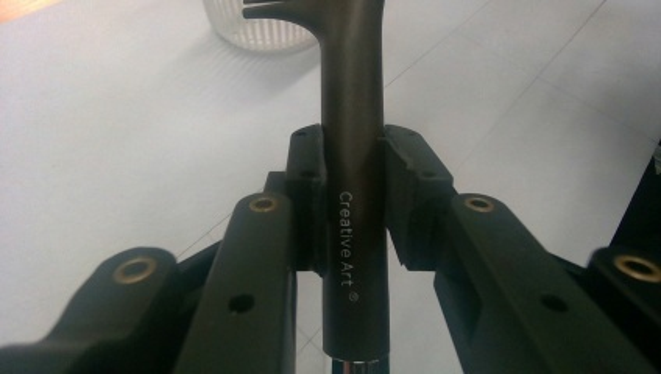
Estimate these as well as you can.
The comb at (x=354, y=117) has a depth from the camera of 9cm.
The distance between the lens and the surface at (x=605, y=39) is 35cm.
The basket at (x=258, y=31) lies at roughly 28cm from the camera.
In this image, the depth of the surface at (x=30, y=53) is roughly 29cm.
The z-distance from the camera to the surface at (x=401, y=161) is 9cm.
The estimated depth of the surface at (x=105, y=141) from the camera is 25cm.
